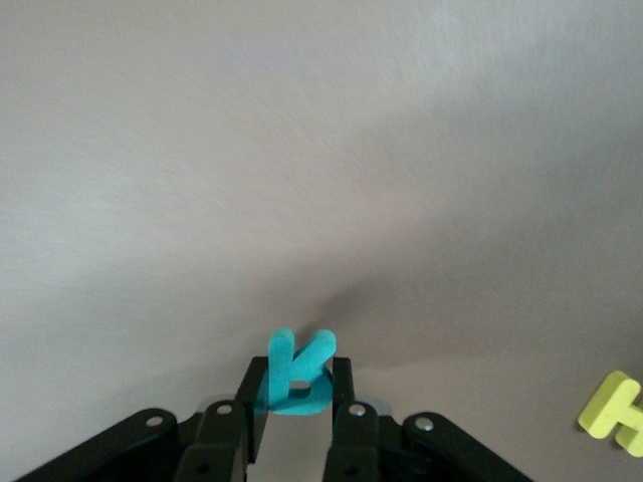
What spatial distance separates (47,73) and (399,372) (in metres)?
0.197

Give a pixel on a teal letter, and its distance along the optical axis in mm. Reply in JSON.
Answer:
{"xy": [297, 374], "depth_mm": 148}

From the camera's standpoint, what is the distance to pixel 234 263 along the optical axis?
0.561 feet

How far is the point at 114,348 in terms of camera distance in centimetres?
18.0

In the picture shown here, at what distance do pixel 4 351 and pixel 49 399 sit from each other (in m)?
0.030

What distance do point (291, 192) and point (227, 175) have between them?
28 millimetres

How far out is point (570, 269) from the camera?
0.551ft

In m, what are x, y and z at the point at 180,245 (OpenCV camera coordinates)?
(-0.063, 0.000, 0.170)

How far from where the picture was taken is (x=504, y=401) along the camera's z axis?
181mm

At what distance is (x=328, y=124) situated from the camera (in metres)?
0.159

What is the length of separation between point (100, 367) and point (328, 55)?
0.567 ft

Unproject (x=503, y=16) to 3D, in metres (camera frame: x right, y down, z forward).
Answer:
(0.069, -0.089, 0.149)

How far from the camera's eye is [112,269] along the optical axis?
0.173m

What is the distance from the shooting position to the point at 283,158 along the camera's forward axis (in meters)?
0.162

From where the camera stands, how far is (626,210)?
0.532 feet
